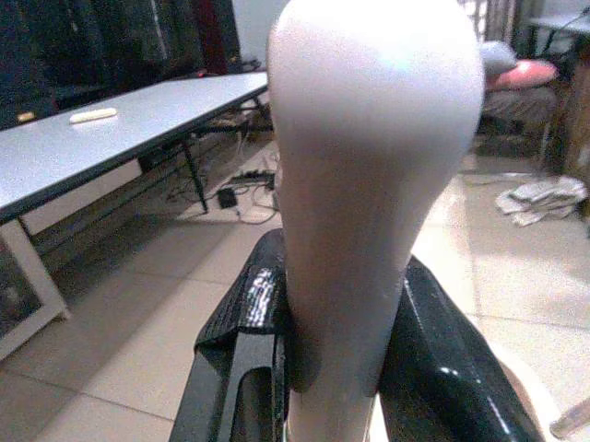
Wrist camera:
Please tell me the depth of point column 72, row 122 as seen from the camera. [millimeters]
I'd say 1039 mm.
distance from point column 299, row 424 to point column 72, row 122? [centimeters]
Around 118.7 cm, point to point.
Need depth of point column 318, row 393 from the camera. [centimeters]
The camera is 7.3 cm from point column 318, row 393.
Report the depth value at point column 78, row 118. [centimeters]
I'd estimate 104.6 cm.
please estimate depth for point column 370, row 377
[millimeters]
The depth is 71 mm.
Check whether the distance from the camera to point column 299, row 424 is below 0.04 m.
No.
